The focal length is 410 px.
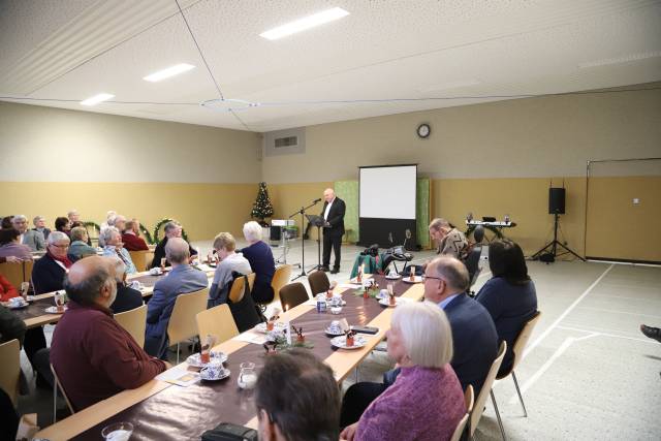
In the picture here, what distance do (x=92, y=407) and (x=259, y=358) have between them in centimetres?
82

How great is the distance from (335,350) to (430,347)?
3.36 ft

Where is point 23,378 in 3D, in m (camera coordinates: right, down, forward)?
(-2.04, 1.05, 2.74)

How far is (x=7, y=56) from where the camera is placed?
20.0ft

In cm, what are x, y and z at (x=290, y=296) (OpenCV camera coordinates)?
(-36, 69, 373)

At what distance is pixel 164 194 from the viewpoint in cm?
1236

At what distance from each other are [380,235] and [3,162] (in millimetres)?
9328

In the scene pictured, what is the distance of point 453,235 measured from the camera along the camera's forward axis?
5.04 metres

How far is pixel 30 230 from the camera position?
26.8 feet

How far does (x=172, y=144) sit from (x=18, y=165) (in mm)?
3931

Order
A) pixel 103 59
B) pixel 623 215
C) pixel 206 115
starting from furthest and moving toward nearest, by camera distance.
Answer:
pixel 206 115 → pixel 623 215 → pixel 103 59

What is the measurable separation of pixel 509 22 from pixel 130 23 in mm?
4688

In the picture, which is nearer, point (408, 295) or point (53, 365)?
point (53, 365)

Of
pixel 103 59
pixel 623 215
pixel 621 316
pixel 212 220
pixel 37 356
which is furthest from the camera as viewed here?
pixel 212 220

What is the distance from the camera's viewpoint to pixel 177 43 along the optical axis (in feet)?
18.9

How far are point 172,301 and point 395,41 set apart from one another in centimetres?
453

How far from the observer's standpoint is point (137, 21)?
4992mm

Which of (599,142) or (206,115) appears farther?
(206,115)

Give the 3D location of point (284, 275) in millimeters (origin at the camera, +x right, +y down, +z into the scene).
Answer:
(-540, 643, 4852)

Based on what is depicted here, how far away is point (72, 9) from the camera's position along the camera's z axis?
4.55m

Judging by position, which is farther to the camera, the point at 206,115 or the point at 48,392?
the point at 206,115

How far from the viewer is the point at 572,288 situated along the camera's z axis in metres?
6.68

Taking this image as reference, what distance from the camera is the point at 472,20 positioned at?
16.6ft
